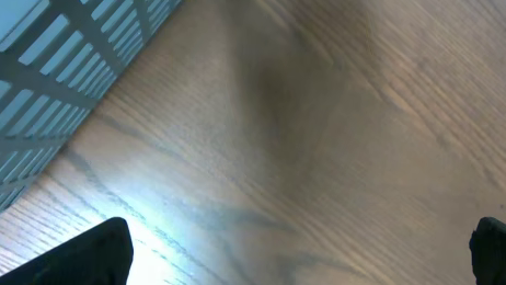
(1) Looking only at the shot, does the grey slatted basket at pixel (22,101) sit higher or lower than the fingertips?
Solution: The grey slatted basket at pixel (22,101) is higher in the shot.
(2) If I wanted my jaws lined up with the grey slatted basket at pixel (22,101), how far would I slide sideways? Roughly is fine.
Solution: Maybe 14 cm left.
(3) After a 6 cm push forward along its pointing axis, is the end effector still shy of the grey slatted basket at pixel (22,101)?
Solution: yes
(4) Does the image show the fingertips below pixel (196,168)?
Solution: Yes.
